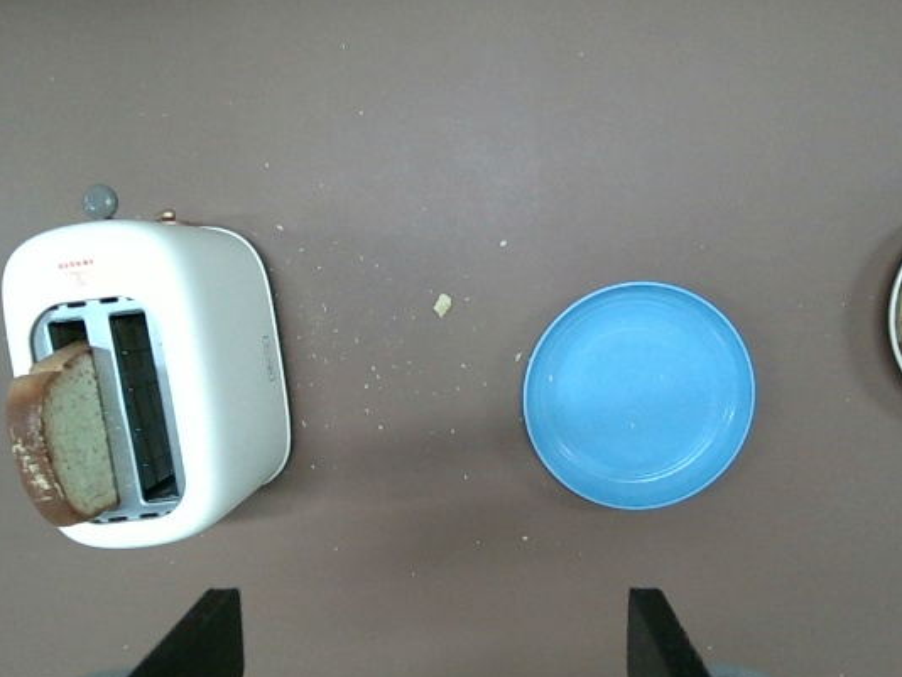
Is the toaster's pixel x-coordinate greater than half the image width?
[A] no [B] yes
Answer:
A
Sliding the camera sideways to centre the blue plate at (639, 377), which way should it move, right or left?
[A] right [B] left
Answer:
A
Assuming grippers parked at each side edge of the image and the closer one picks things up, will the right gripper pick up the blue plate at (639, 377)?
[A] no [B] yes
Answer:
B
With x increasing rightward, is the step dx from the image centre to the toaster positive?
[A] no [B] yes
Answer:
A
